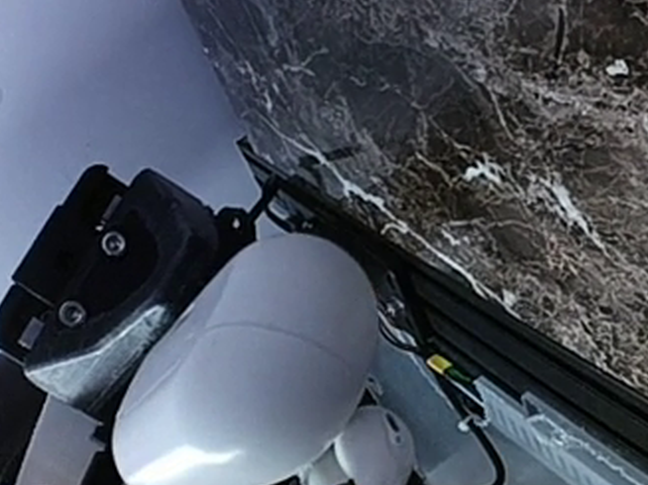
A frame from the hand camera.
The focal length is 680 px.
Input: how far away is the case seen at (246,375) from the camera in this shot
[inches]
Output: 3 in
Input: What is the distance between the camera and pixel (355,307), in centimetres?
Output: 9 cm
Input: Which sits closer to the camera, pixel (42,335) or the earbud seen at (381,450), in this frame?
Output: the earbud seen at (381,450)
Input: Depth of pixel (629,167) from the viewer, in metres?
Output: 0.17 m
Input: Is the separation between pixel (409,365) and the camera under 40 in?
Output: yes
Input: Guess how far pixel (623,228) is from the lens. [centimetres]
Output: 19 cm
